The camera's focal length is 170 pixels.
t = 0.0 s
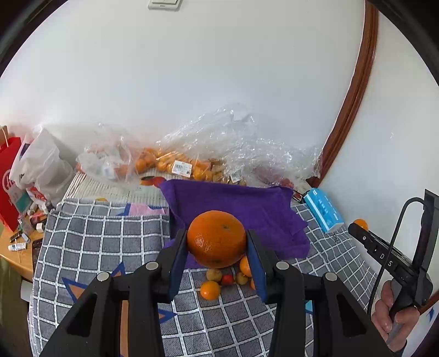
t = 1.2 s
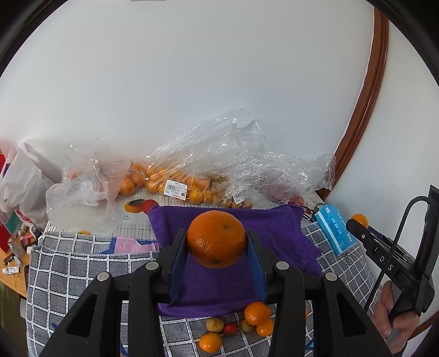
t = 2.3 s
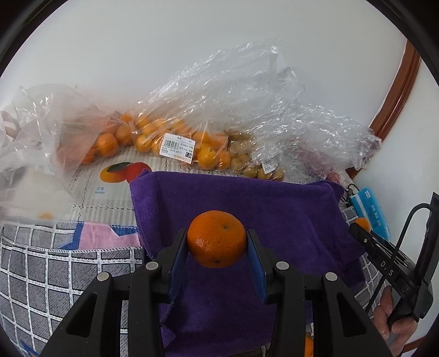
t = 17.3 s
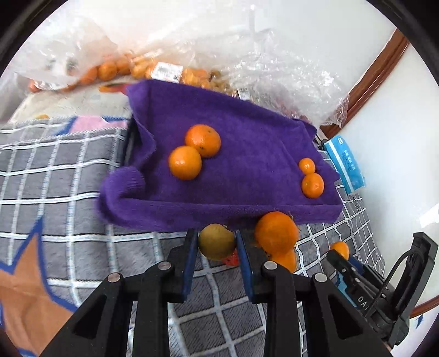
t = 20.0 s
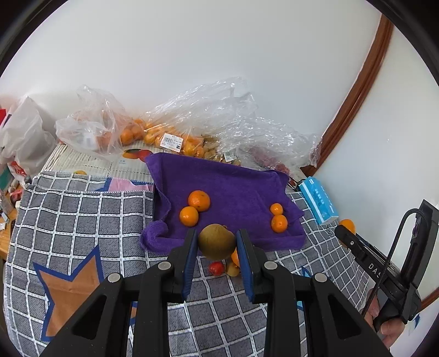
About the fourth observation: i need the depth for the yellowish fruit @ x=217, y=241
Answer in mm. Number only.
111
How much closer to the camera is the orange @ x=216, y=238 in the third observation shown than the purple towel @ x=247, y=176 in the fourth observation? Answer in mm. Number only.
116
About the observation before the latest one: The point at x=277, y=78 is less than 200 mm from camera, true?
no
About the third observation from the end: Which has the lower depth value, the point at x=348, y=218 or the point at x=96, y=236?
point at x=96, y=236
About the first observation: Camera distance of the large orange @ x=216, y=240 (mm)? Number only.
100
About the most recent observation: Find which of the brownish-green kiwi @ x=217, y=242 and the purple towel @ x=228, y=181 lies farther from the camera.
purple towel
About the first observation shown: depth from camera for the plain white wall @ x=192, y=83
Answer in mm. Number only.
408
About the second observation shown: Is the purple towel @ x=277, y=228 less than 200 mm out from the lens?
no
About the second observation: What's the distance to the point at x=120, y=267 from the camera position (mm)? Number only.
238
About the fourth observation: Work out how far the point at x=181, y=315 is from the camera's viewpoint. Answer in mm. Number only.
109
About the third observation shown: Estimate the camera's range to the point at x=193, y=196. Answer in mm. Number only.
214
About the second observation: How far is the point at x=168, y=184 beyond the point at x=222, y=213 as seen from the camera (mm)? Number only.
274
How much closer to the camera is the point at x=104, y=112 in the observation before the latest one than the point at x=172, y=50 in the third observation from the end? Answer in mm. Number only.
28
